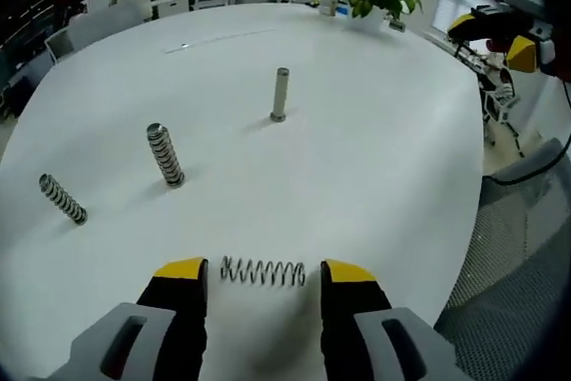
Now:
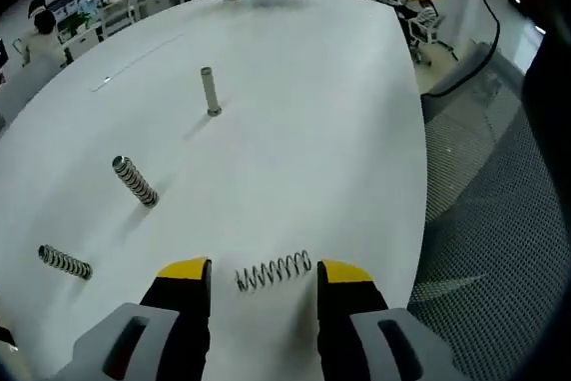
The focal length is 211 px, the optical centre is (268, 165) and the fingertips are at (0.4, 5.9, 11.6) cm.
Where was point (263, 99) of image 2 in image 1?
[330, 122]
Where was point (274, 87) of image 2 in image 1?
[345, 113]
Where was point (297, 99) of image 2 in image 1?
[364, 134]
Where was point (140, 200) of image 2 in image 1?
[164, 176]
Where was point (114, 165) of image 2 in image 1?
[148, 131]
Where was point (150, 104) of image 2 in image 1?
[215, 85]
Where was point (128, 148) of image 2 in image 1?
[172, 119]
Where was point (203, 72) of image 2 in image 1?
[280, 72]
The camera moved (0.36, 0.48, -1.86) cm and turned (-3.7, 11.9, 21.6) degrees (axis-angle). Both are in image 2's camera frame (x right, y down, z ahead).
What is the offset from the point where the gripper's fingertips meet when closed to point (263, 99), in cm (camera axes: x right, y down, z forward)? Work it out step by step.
Match in image 1: (330, 122)
Lens distortion: small
Without the rotation = (330, 122) rotated by (3.7, -11.9, -21.6) degrees = (264, 98)
Disparity in x = 264 - 263 = 1 px, too small to triangulate
Depth by eye ≈ 25.1 cm
Right of the camera ≈ -0.6 cm
Down from the camera ≈ -8.1 cm
From the fingertips = (right, down, depth) - fingertips = (-0.6, -8.1, 25.1) - (0.4, 5.9, 11.6) = (-1.0, -14.0, 13.5) cm
Is that point where the fingertips would close? no
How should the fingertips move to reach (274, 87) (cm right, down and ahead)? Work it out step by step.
Match in image 1: (345, 113)
Lens distortion: small
Without the rotation = (345, 113) rotated by (3.7, -11.9, -21.6) degrees = (274, 85)
Disparity in y = 85 - 87 = -2 px, too small to triangulate
Depth by eye ≈ 26.8 cm
Right of the camera ≈ 0.8 cm
Down from the camera ≈ -10.4 cm
From the fingertips = (right, down, depth) - fingertips = (0.8, -10.4, 26.8) - (0.4, 5.9, 11.6) = (0.4, -16.3, 15.2) cm
Is that point where the fingertips would close? no
